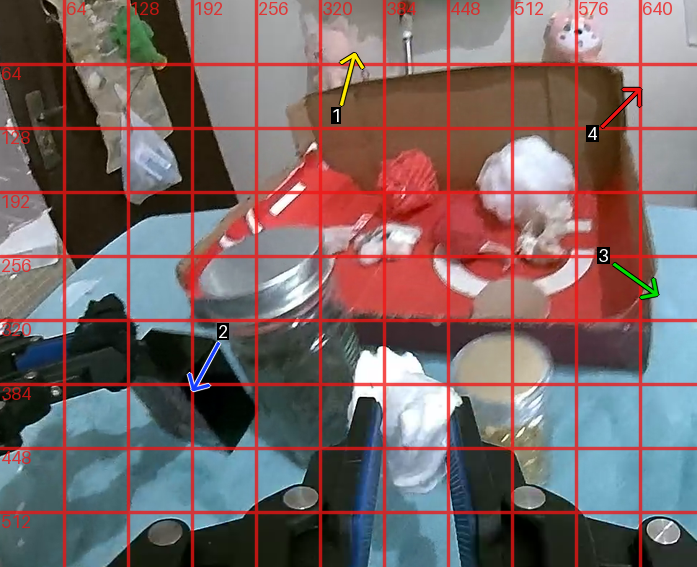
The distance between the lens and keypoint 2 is 23.7 centimetres.
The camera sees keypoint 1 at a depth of 131.3 centimetres.
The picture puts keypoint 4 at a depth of 96.3 centimetres.
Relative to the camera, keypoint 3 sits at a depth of 26.8 centimetres.
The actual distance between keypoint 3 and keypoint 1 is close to 130.4 centimetres.
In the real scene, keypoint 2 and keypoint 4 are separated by 129.7 centimetres, point to point.
